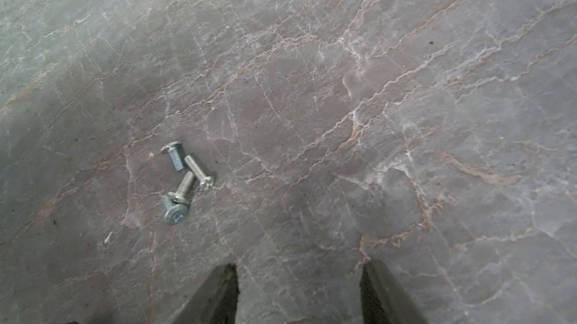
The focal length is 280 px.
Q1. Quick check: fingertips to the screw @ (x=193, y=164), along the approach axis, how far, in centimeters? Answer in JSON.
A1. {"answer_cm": 7}

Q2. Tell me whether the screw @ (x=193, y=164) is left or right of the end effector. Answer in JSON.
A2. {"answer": "left"}

